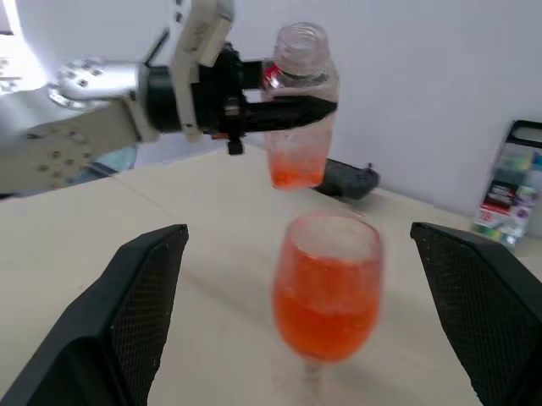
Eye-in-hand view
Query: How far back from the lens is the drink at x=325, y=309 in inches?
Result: 7.5
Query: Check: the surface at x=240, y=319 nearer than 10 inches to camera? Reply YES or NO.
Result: NO
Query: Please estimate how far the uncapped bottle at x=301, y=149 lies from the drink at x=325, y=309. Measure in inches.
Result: 5.6
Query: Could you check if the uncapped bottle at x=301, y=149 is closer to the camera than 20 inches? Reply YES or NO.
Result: YES
